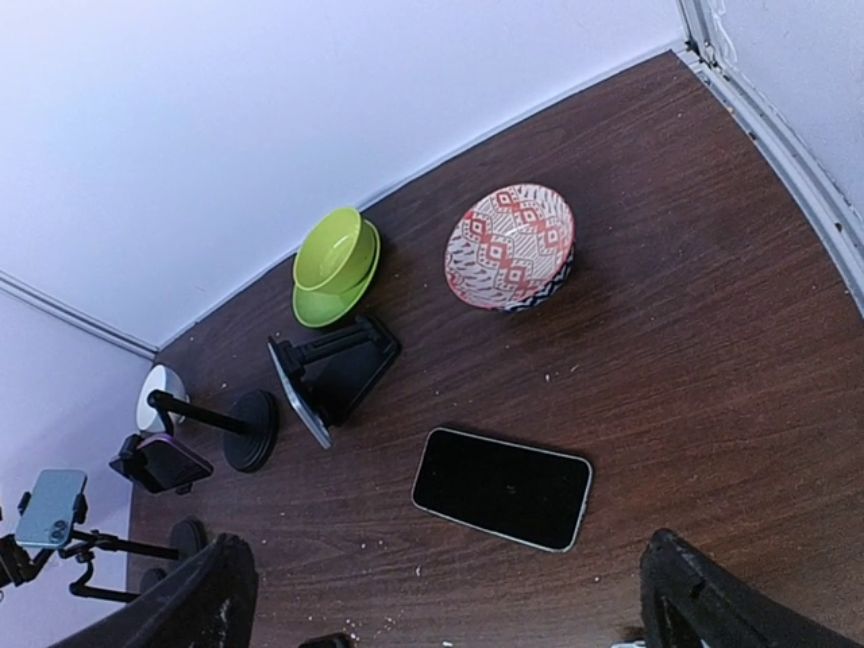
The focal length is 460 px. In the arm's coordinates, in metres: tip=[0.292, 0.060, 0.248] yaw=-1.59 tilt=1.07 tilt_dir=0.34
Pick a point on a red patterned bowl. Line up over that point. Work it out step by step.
Red patterned bowl: pixel (508, 259)
Going straight down, the gripper lands at: (639, 554)
Error right in the picture ≈ -0.069 m
Error up in the picture ≈ 0.263 m
Picture right, in the arm's axes = (cos(yaw), sin(yaw)) = (cos(-1.59), sin(-1.59)) = (-0.019, -1.000)
Picture up, in the arm's axes = (-sin(yaw), cos(yaw)) = (1.000, -0.019)
Move = error right * picture right + error up * picture up = -0.069 * (-0.019, -1.000) + 0.263 * (1.000, -0.019) = (0.264, 0.064) m
Target = tip + move = (0.292, 0.060) + (0.264, 0.064) = (0.556, 0.124) m
Length of the move = sqrt(0.264^2 + 0.064^2) = 0.272 m
Lined up to begin with (within 0.02 m)? 0.272 >= 0.02, so no
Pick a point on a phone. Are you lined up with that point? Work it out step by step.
Phone: pixel (523, 493)
Going straight down, the gripper lands at: (639, 554)
Error right in the picture ≈ -0.080 m
Error up in the picture ≈ 0.057 m
Picture right, in the arm's axes = (cos(yaw), sin(yaw)) = (cos(-1.59), sin(-1.59)) = (-0.019, -1.000)
Picture up, in the arm's axes = (-sin(yaw), cos(yaw)) = (1.000, -0.019)
Move = error right * picture right + error up * picture up = -0.080 * (-0.019, -1.000) + 0.057 * (1.000, -0.019) = (0.059, 0.079) m
Target = tip + move = (0.292, 0.060) + (0.059, 0.079) = (0.351, 0.139) m
Length of the move = sqrt(0.059^2 + 0.079^2) = 0.099 m
Lined up (within 0.02 m)? 0.099 >= 0.02, so no
